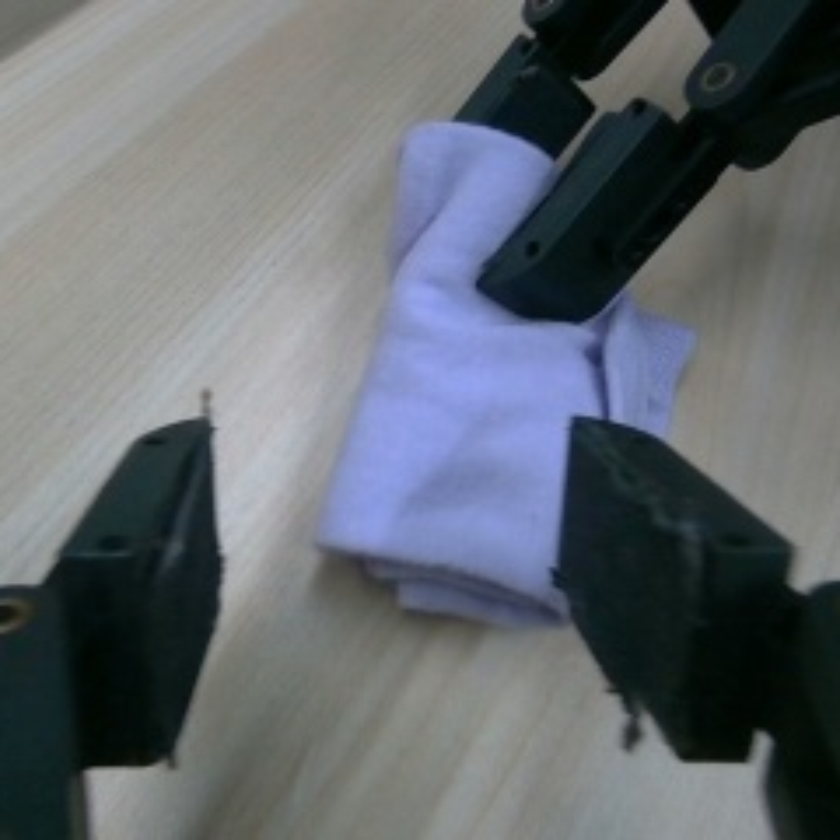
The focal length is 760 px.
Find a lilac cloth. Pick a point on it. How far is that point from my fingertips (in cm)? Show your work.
Where the fingertips would meet: pixel (397, 470), depth ≈ 11.4 cm
Lilac cloth: pixel (484, 376), depth ≈ 13.3 cm
Ahead = object depth - fingertip depth = 13.3 - 11.4 = 1.9 cm
Right of the fingertips ≈ 1.7 cm
Down from the fingertips ≈ -1.5 cm
Straight-line distance = √(ahead² + right² + down²) = √(1.9² + 1.7² + (-1.5)²) = 3.0 cm
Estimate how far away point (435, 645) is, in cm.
13.1
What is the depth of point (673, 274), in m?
0.18
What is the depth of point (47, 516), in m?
0.13
